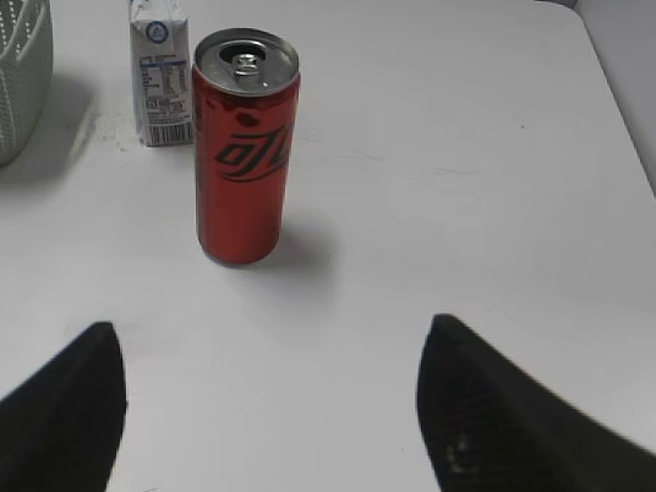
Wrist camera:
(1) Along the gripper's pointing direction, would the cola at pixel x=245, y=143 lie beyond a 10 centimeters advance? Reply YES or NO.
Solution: YES
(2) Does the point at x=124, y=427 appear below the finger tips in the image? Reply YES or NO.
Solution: YES.
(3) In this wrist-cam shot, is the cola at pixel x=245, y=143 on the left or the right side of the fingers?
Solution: Left, no doubt.
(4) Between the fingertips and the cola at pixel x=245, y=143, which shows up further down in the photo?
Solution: The fingertips are further down in the photo.
